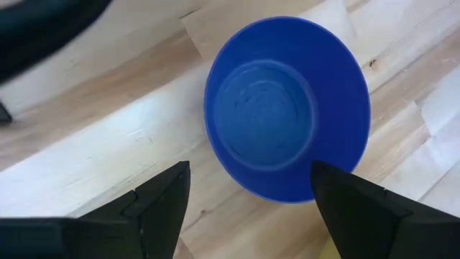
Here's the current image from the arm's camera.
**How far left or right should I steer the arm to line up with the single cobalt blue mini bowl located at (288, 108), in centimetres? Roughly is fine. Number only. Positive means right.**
4

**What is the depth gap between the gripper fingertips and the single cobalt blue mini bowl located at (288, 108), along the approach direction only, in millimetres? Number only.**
97

